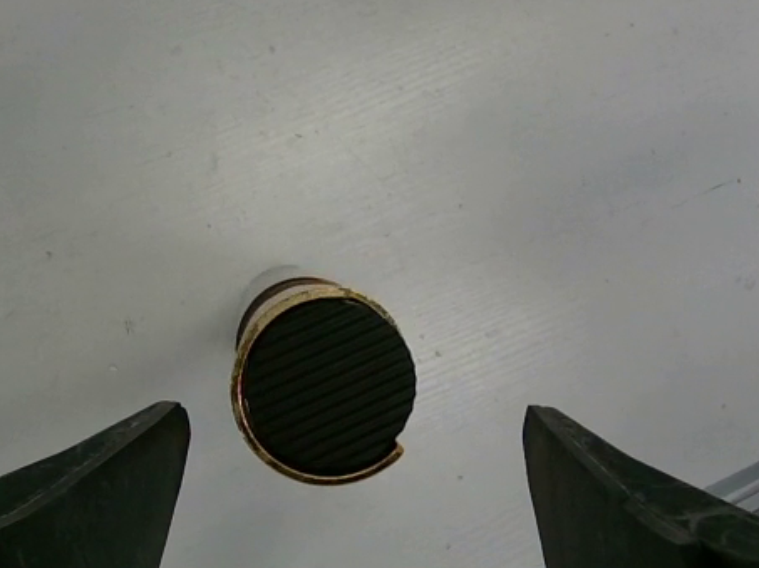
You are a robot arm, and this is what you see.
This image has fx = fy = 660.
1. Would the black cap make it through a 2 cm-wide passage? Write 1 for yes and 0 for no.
0
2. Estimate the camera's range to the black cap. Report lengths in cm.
Approximately 14.0 cm
